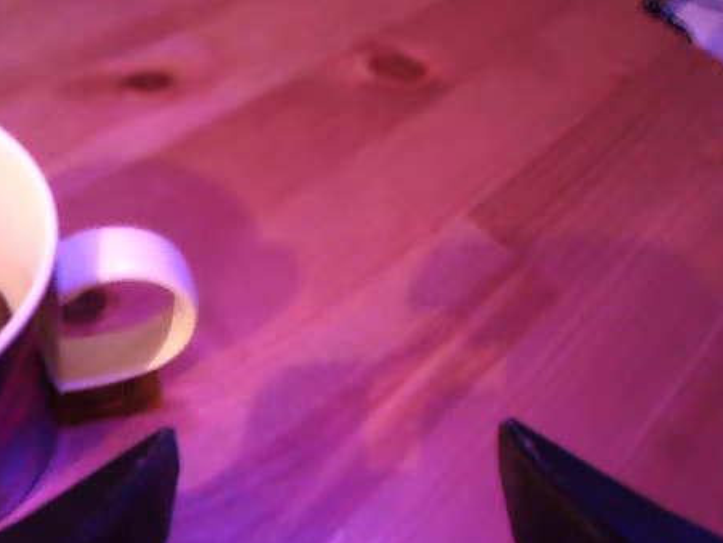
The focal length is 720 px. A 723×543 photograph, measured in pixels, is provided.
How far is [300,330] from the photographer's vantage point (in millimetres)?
228

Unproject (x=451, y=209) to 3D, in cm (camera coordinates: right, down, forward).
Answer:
(3.4, -2.4, 27.8)

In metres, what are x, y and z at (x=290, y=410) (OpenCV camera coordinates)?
(-0.021, 0.041, 0.211)

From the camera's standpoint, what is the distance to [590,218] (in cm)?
29.3

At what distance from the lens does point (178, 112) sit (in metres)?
0.273

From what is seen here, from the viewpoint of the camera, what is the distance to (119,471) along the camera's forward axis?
10.5cm

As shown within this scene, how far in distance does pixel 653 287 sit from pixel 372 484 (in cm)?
14.0

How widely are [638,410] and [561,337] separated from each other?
3.3cm

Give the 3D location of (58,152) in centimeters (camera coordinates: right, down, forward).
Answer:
(-10.6, -4.1, 24.7)

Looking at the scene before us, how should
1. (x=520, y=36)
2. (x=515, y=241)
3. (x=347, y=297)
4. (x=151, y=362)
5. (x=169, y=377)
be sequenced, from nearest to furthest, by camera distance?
(x=151, y=362) → (x=169, y=377) → (x=347, y=297) → (x=515, y=241) → (x=520, y=36)

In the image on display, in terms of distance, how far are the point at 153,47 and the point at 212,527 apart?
0.197m

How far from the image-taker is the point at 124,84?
0.275 meters

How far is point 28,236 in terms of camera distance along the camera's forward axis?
149 millimetres

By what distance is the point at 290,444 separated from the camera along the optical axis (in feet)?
0.669

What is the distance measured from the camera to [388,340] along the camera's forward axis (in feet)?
0.769

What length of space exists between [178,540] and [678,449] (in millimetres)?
157

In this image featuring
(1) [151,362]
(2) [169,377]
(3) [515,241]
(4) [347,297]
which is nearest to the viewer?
(1) [151,362]

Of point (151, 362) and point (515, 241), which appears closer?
point (151, 362)

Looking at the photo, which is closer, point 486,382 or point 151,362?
point 151,362

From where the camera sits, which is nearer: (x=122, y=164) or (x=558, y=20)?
(x=122, y=164)

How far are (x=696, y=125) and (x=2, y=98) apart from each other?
0.980 ft

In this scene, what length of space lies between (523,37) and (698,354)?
0.580ft

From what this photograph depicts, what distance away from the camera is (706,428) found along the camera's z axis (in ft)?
0.804
